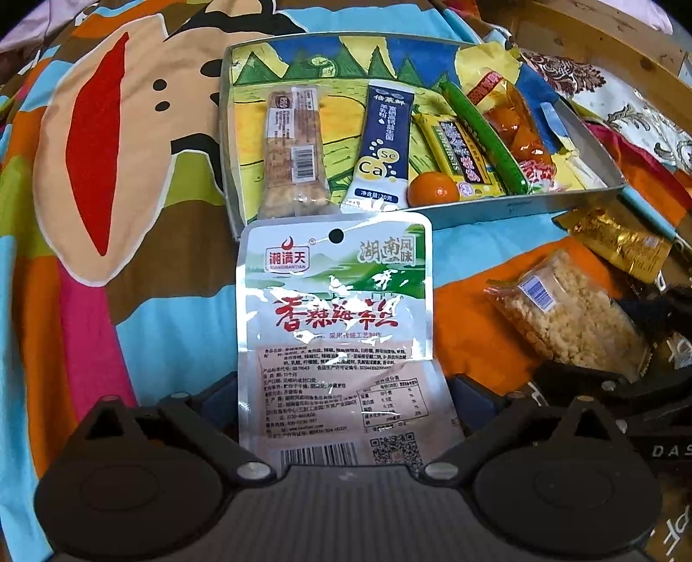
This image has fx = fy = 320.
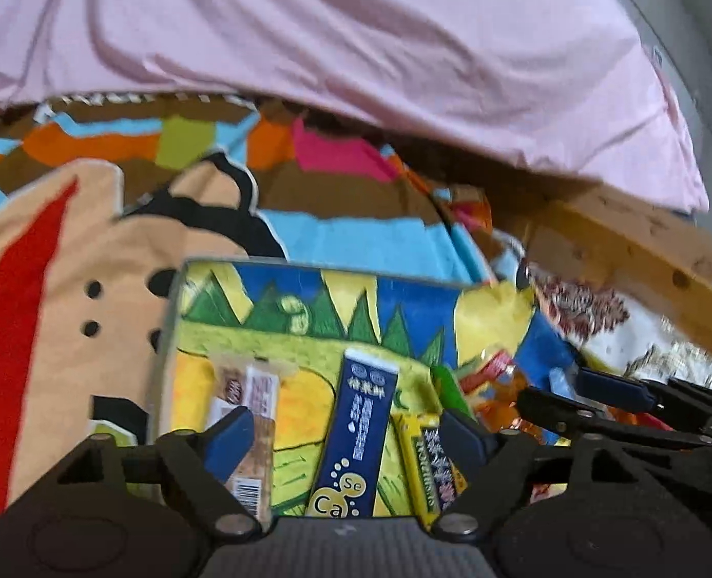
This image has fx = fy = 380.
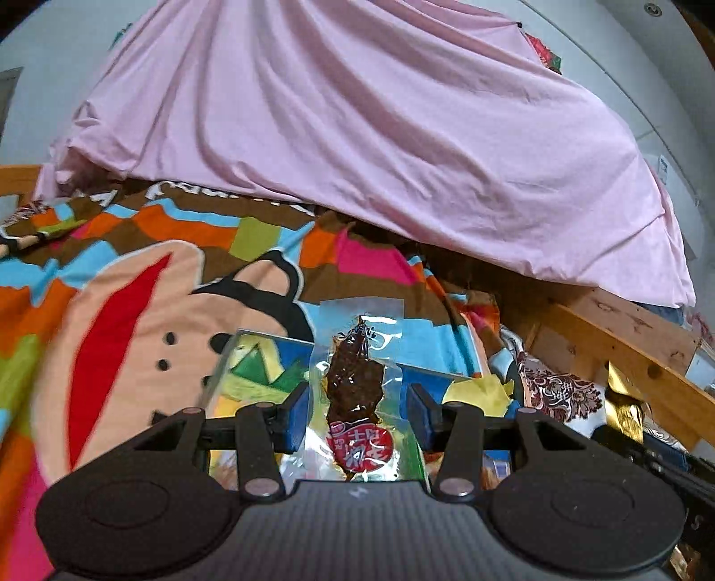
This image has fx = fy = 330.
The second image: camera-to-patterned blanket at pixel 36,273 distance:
0.208 m
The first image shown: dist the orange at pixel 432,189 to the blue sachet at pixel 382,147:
0.060 m
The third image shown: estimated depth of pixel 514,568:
0.036 m
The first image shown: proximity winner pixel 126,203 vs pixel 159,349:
pixel 159,349
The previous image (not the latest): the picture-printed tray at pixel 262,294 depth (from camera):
0.319 m
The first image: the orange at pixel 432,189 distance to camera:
0.193 m
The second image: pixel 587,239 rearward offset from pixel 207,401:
0.331 m
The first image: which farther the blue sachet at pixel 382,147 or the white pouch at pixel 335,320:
the blue sachet
